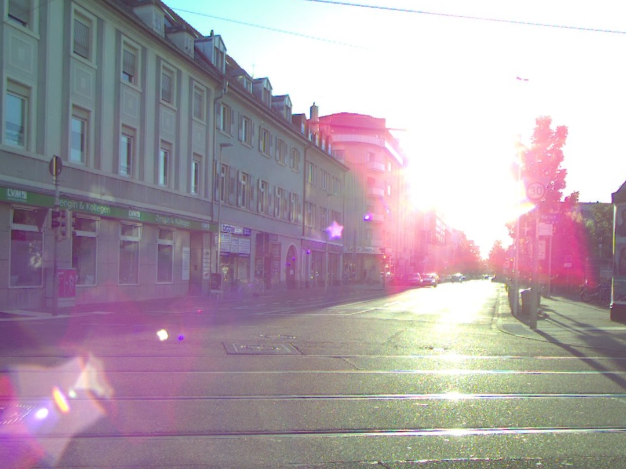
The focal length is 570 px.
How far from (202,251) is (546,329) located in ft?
62.0

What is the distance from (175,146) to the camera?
27.3 metres

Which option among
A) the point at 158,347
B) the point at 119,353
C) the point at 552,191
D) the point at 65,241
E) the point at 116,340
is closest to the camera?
the point at 119,353

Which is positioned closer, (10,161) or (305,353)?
(305,353)

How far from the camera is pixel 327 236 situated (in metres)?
52.4

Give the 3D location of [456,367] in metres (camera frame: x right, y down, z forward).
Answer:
(2.00, 1.79, 8.08)

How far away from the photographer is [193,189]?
2941cm

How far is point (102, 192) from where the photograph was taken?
2195 centimetres

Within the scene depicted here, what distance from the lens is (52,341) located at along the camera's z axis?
9.35m

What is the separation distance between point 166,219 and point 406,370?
780 inches

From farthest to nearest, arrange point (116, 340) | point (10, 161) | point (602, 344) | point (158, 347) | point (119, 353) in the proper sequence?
point (10, 161) > point (602, 344) > point (116, 340) > point (158, 347) > point (119, 353)

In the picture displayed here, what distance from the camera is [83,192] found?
818 inches

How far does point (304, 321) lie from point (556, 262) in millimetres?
46124

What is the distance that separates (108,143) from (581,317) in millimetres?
18180

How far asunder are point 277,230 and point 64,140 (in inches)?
852

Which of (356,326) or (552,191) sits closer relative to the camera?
(356,326)

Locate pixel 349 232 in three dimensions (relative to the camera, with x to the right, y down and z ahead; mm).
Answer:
(4390, -171, 72133)

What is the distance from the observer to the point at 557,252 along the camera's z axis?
54.5 m

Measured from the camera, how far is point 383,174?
78085 millimetres

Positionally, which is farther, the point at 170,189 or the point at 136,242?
the point at 170,189

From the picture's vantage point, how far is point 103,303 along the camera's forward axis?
64.1 ft

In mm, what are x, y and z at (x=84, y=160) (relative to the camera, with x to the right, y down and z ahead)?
(-8646, -2704, 21119)

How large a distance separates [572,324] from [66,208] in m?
15.0
